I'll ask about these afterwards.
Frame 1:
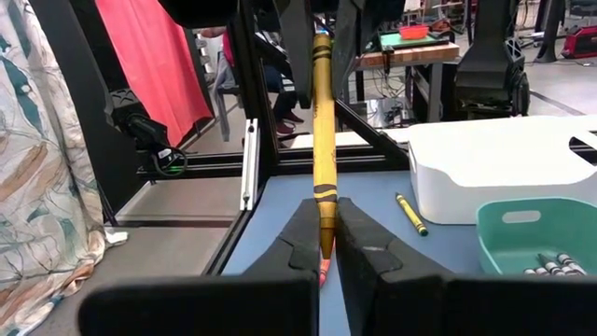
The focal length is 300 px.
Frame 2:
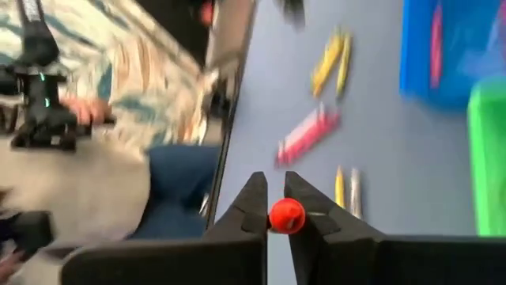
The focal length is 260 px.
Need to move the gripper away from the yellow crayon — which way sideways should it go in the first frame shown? left
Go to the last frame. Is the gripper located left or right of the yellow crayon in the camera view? left
